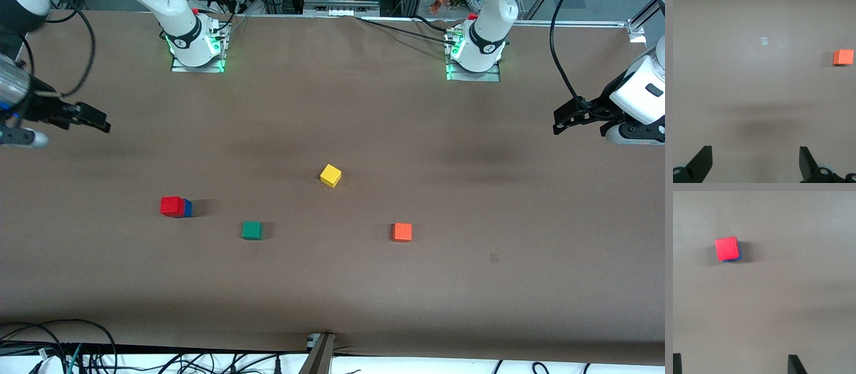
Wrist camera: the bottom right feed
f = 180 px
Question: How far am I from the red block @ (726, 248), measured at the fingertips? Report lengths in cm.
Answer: approximately 32.3cm

